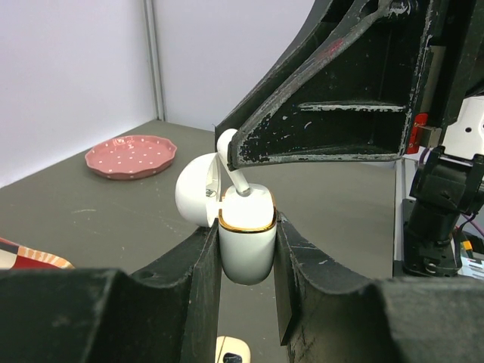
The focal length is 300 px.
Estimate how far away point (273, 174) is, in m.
0.65
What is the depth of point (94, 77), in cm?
73.6
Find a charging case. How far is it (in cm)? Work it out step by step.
Position in the image: (247, 218)
Endpoints: (193, 160), (272, 265)
Apparent size = √((272 - 193)² + (265 - 160)²) = 131 px
Actual size ≈ 5.1 cm
Depth = focal length · actual size / apparent size = 300 · 5.1 / 131 = 11.7 cm
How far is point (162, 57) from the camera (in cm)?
88.7
